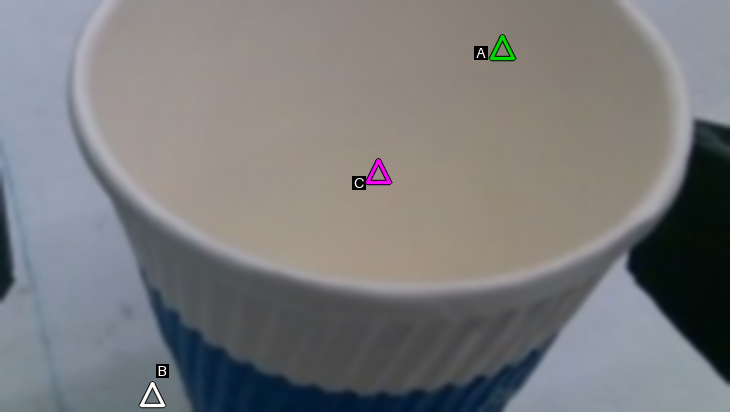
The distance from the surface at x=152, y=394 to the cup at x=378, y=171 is 72 mm.
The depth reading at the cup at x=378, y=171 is 127 mm.
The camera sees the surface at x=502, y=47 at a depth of 108 mm.
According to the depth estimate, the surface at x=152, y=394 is 153 mm from the camera.
